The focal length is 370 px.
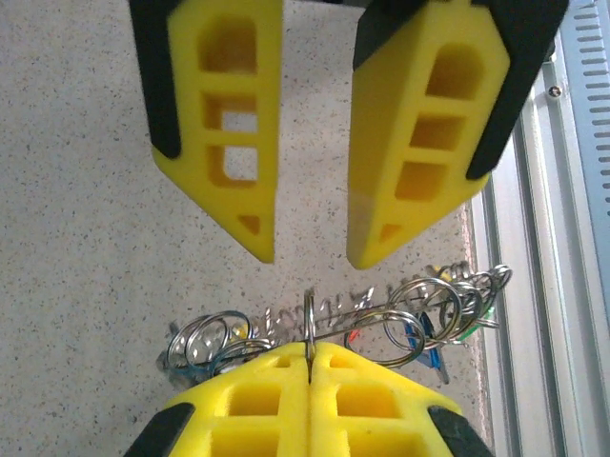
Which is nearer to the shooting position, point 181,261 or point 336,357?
point 336,357

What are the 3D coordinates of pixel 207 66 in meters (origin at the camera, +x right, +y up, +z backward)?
(-0.018, 0.030, -0.068)

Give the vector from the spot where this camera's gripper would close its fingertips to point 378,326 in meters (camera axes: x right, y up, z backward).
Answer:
(0.057, -0.044, -0.201)

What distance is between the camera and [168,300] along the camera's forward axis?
0.320 metres

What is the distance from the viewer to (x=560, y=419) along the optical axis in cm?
26.5

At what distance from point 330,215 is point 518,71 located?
248mm

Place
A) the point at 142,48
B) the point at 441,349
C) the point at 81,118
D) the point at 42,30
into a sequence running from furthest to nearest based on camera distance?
the point at 42,30 → the point at 81,118 → the point at 441,349 → the point at 142,48

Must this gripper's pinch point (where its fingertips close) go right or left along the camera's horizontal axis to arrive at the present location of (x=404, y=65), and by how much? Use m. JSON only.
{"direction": "right", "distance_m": 0.018}

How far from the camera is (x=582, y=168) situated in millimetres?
296

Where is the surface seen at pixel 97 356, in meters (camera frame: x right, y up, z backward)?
(-0.180, -0.111, -0.318)

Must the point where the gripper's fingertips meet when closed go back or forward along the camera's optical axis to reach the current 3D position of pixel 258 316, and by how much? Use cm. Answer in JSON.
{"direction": "forward", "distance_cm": 21.4}

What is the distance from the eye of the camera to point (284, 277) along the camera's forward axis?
12.24 inches

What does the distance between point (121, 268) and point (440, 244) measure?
0.910ft

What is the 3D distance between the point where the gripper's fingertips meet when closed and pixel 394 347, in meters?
0.215

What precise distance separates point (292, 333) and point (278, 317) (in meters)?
0.017

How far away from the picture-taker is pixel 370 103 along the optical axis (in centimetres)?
9.4

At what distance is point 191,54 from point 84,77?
0.397 meters

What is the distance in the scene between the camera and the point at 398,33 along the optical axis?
0.077m

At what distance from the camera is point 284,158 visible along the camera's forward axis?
0.332 meters

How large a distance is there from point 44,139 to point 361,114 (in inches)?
15.39

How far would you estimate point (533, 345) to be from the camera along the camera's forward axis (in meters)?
0.276

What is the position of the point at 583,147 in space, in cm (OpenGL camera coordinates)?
(22.7, 6.6, -29.9)

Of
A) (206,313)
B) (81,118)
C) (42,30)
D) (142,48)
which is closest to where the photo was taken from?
(142,48)

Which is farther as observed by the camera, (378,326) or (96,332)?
(96,332)

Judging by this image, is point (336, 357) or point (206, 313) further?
point (206, 313)

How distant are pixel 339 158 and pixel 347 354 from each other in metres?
0.260

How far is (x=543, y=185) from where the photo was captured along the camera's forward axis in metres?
0.298
